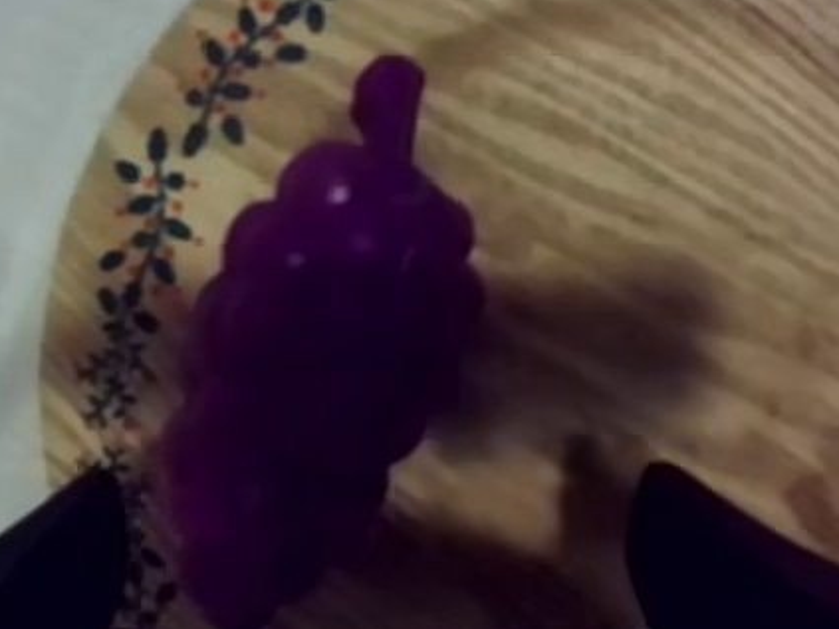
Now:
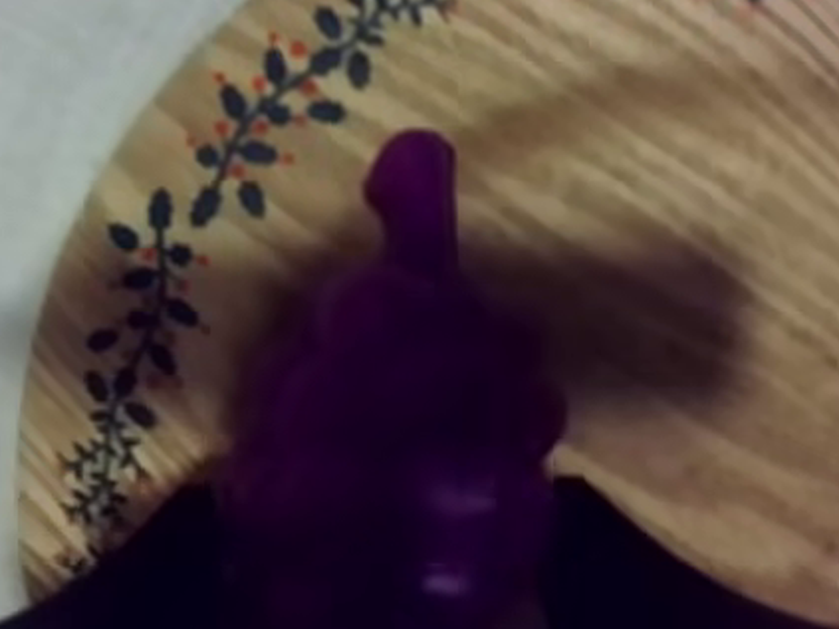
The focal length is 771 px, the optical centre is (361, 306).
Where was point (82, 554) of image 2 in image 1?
[98, 458]
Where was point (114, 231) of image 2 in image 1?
[119, 166]
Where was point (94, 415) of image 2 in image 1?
[106, 326]
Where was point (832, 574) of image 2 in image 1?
[779, 435]
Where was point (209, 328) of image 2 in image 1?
[201, 240]
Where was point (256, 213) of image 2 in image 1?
[237, 141]
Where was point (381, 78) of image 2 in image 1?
[334, 23]
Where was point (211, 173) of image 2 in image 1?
[198, 111]
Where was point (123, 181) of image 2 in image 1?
[126, 124]
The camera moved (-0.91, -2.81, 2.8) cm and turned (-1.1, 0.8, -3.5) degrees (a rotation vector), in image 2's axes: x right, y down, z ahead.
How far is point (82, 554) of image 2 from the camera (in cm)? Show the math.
Same point in image 1: (98, 458)
Lens distortion: too large to triangulate
Estimated depth ≈ 17.7 cm
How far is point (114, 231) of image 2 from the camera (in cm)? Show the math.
Same point in image 1: (119, 166)
Lens distortion: too large to triangulate
Estimated depth ≈ 16.9 cm
